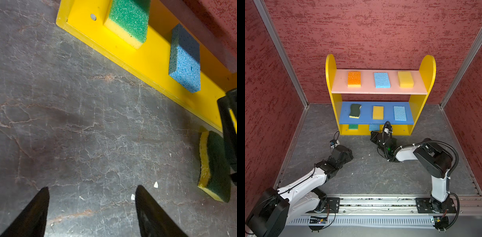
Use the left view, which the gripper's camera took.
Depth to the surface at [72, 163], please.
Roughly 147 mm.
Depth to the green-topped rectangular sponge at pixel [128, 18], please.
Roughly 204 mm.
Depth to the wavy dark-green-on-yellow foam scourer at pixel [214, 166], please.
Roughly 288 mm.
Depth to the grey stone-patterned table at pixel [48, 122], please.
Roughly 138 mm.
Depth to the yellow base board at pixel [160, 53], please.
Roughly 276 mm.
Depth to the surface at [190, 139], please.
Roughly 302 mm.
